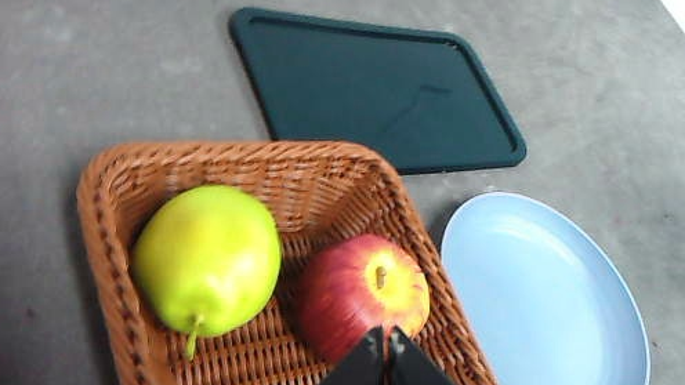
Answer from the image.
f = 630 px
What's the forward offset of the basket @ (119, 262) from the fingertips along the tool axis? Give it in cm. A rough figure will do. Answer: 15 cm.
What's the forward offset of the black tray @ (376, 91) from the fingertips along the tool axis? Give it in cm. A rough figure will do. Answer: 45 cm.
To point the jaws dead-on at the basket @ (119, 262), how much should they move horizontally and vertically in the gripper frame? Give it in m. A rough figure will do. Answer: Left by 0.12 m; down by 0.05 m.
